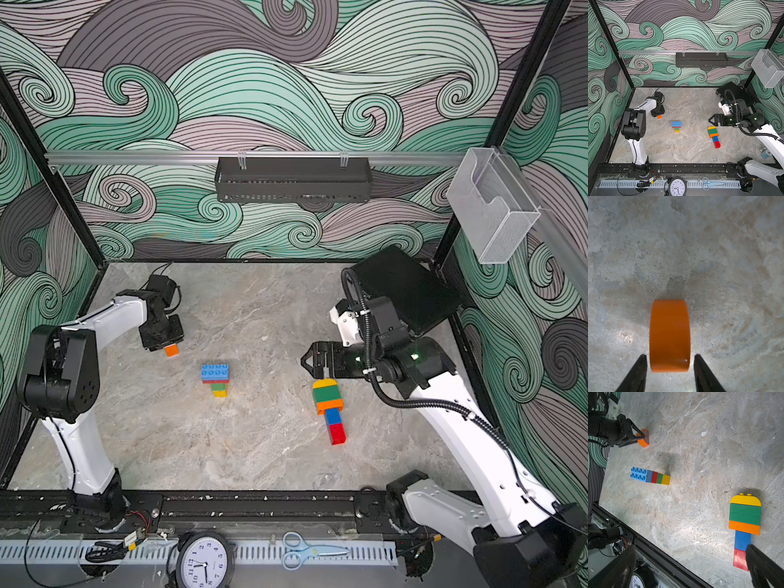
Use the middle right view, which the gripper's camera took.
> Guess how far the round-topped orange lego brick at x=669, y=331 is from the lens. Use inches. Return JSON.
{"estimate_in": 3.4}
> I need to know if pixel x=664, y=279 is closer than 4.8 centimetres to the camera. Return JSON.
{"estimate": false}
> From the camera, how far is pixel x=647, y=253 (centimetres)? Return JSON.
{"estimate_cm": 10.2}
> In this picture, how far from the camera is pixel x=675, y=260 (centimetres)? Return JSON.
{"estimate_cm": 10.7}
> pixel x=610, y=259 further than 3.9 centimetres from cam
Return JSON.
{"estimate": true}
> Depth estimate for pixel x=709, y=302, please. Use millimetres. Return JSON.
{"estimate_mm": 121}
